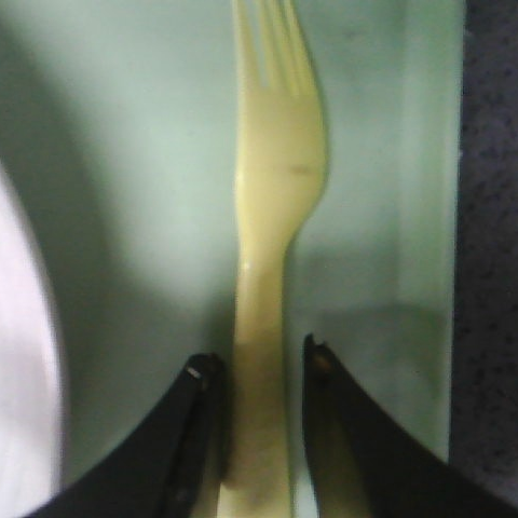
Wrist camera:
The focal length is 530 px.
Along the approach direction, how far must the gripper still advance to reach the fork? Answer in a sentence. Measured along the approach axis, the fingertips are short of the fork by 2 cm.
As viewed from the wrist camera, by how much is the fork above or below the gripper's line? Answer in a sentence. Viewed through the wrist-mounted camera, the fork is displaced vertically from the gripper's boresight by 5 cm up.
